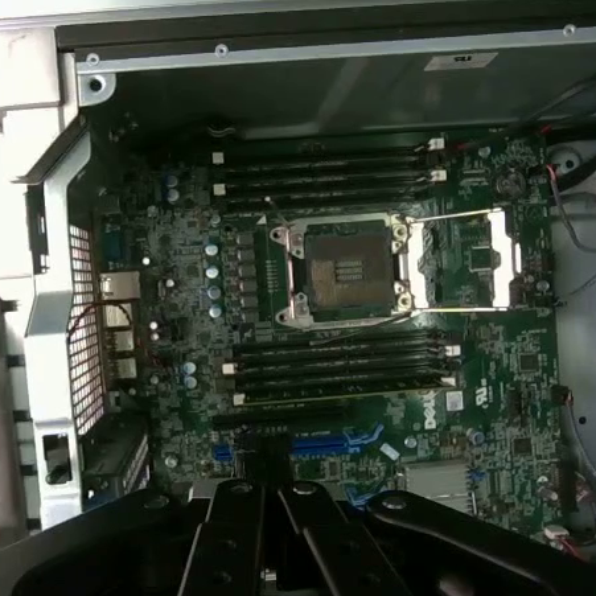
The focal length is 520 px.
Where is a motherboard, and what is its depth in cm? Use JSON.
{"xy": [332, 304], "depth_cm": 35.3}
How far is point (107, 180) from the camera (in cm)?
27.8
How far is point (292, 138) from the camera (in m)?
0.349
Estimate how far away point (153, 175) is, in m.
0.350
